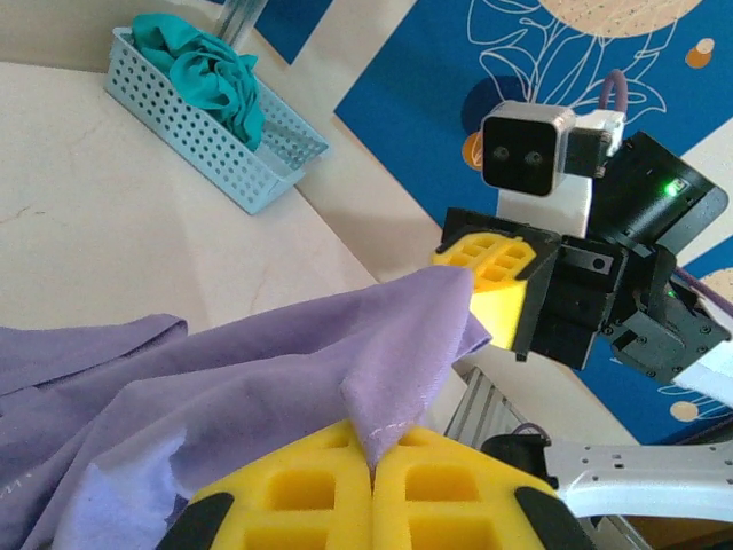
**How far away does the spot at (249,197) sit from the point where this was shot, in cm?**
63.3 centimetres.

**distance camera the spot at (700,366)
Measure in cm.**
31.7 centimetres.

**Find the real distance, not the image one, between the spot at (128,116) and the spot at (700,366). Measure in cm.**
69.8 centimetres.

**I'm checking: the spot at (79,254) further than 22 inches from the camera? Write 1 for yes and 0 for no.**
0

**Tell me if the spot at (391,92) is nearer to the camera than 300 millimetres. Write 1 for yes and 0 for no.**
0

